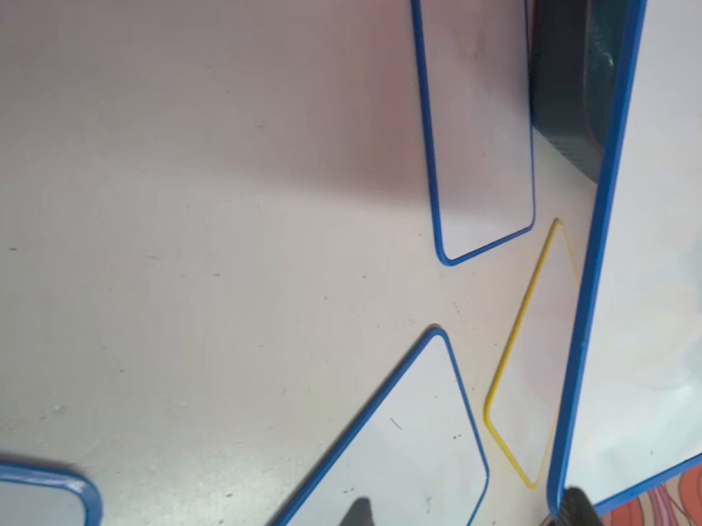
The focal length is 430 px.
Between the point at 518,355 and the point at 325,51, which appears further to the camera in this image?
the point at 518,355

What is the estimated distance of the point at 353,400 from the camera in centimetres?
30.8

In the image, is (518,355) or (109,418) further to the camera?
(518,355)

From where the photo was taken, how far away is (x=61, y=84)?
19.8 cm

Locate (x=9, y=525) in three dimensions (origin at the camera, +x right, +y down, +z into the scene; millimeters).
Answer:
(-121, 92, 190)

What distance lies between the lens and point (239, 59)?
24.4 cm

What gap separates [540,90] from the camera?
1.538 feet

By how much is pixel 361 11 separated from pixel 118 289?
0.716 feet

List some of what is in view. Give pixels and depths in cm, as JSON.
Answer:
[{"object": "teal storage box", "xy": [573, 56], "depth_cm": 43.4}]

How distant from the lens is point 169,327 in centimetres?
22.5

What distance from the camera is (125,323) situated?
214 mm

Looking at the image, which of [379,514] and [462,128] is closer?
[379,514]

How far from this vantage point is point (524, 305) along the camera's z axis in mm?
496

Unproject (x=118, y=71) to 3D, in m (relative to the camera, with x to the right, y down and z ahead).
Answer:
(-0.092, -0.074, 0.210)

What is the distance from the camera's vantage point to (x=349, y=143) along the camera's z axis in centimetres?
29.7

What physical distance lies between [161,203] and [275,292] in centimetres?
7.1

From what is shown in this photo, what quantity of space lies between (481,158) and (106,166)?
312 millimetres

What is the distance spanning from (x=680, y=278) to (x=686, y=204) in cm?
3.4
